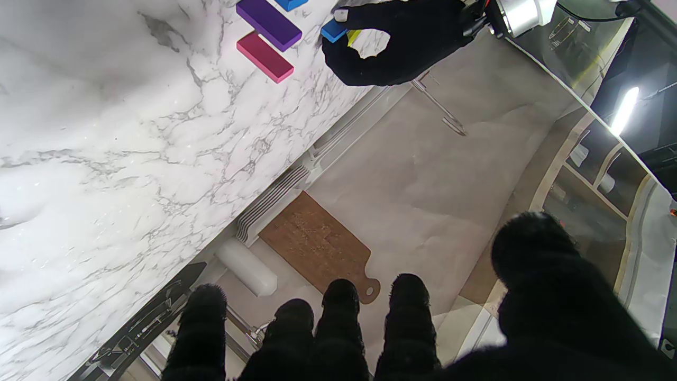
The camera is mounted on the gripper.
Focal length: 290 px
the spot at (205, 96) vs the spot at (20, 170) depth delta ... 88 mm.
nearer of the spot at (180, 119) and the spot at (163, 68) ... The spot at (163, 68).
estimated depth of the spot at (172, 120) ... 227 mm.
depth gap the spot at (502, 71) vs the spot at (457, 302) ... 314 mm.
